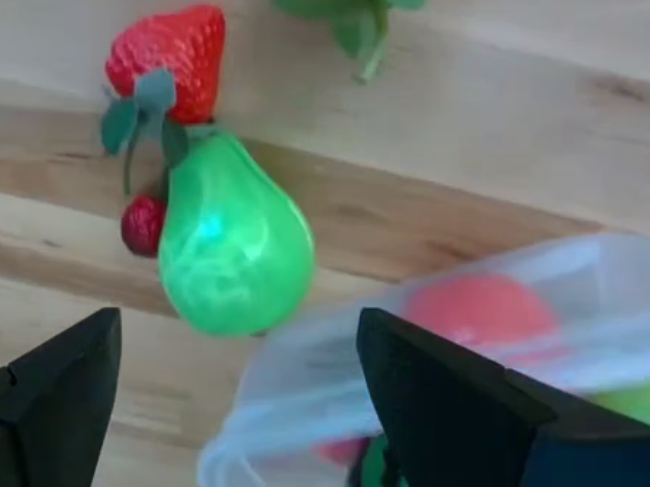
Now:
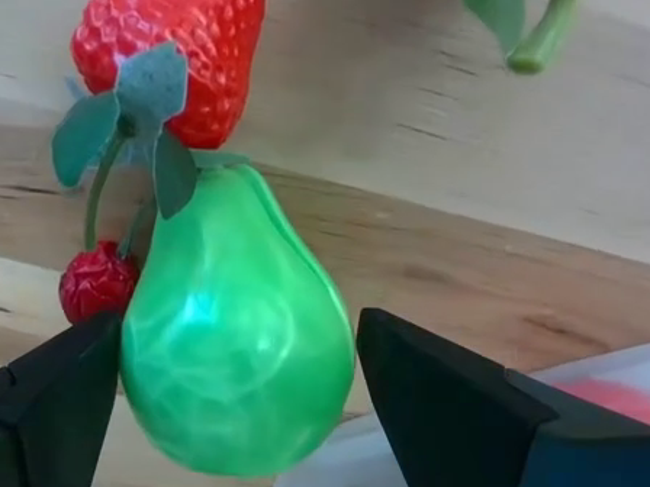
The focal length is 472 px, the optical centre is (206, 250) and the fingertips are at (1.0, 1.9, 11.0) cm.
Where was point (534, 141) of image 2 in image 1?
[416, 117]
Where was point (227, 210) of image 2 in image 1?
[215, 162]
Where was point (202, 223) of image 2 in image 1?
[200, 172]
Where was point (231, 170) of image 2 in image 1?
[214, 136]
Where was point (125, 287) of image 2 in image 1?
[158, 219]
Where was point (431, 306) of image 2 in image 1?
[360, 234]
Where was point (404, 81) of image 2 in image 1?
[325, 77]
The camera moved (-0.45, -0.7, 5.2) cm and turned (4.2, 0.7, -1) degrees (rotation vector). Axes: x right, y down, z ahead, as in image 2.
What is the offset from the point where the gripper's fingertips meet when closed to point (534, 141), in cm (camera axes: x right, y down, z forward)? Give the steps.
Match in image 1: (416, 117)
Lens distortion: small
Corrected for the turn = (416, 117) rotated by (-4.2, -0.7, 1) degrees = (408, 158)
Parallax in x = 408 - 534 = -126 px
Pixels from centre = 408 - 206 = 202 px
Depth = (focal length × move right - pixels from centre × move ahead) / parallax = (472 × (-0.45) - 202 × 5.2) / (-126) = (-212.4 - 1050.4) / (-126) = -1262.8 / (-126) = 10.0 cm
Right of the camera = (x - centre x) × depth / focal length = (534 - 206) × 10.0 / 472 = 6.9 cm
Down from the camera = (y - centre y) × depth / focal length = (141 - 250) × 10.0 / 472 = -2.3 cm
Offset = (right, down, depth) - fingertips = (6.9, -2.3, 10.0) - (1.0, 1.9, 11.0) = (5.9, -4.2, -1.0) cm
Is that point where the fingertips would close? no
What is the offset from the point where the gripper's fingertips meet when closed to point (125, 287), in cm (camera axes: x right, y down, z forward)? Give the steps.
Match in image 1: (158, 219)
Lens distortion: small
Corrected for the turn = (158, 219) rotated by (-4.2, -0.7, 1) degrees = (153, 253)
Parallax in y = 253 - 287 = -34 px
Pixels from centre = 253 - 250 = 3 px
Depth = (focal length × move down - pixels from centre × move ahead) / parallax = (472 × (-0.7) - 3 × 5.2) / (-34) = (-330.4 - 15.6) / (-34) = -346 / (-34) = 10.2 cm
Right of the camera = (x - centre x) × depth / focal length = (125 - 206) × 10.2 / 472 = -1.8 cm
Down from the camera = (y - centre y) × depth / focal length = (287 - 250) × 10.2 / 472 = 0.8 cm
Offset = (right, down, depth) - fingertips = (-1.8, 0.8, 10.2) - (1.0, 1.9, 11.0) = (-2.8, -1.1, -0.8) cm
Is that point where the fingertips would close? maybe
